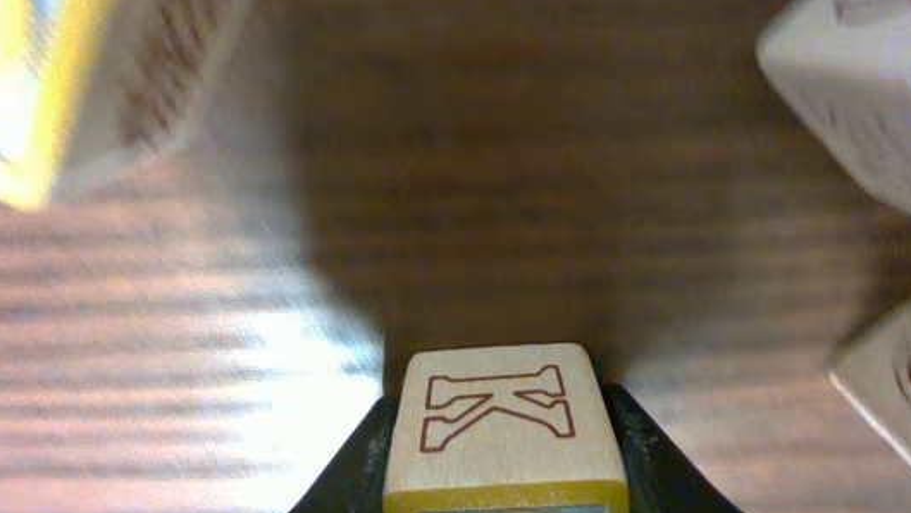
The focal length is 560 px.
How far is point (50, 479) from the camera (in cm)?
10.2
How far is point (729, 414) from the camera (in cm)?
10.0
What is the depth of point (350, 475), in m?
0.07
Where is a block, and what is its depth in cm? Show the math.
Location: (505, 475)
Edges: (393, 445), (615, 445)
Span in the image = 615 - 393 = 222 px
Real span: about 3.0 cm
Depth = focal length * real span / span in the image = 560 * 3.0 / 222 = 7.6 cm
